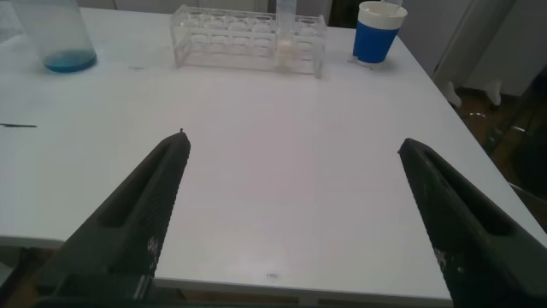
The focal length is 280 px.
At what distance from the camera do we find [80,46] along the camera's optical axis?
41.4 centimetres

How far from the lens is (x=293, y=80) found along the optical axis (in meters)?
0.441

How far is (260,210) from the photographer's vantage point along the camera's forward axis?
26.4 centimetres

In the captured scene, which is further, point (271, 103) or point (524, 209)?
point (271, 103)

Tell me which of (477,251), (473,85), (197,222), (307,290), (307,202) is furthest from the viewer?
(473,85)

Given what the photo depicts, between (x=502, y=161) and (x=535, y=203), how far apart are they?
0.246m

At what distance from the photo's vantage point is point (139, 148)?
31.4cm

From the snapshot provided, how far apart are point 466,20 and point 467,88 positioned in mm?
628

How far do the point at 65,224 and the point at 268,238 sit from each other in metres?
0.180

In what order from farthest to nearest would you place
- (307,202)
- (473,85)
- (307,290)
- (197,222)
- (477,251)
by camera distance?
(473,85), (307,202), (197,222), (307,290), (477,251)

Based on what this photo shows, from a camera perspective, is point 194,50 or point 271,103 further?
point 194,50

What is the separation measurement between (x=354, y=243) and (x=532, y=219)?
19.3cm

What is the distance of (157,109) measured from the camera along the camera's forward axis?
1.205ft

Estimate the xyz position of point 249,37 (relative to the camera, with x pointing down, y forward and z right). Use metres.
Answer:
(-0.190, 0.439, -0.035)

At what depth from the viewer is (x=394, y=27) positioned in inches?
17.57

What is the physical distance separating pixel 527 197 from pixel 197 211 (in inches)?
59.38

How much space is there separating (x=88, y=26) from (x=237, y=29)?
0.346 meters

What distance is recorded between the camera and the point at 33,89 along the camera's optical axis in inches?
15.27

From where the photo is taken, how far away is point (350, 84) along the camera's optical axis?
44.4cm

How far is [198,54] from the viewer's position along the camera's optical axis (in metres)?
0.462

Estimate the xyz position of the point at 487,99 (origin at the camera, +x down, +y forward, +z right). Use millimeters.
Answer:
(-362, 1726, 1360)

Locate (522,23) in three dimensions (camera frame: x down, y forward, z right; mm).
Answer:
(-724, 1491, 1362)

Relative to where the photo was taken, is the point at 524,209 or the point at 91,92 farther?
the point at 91,92
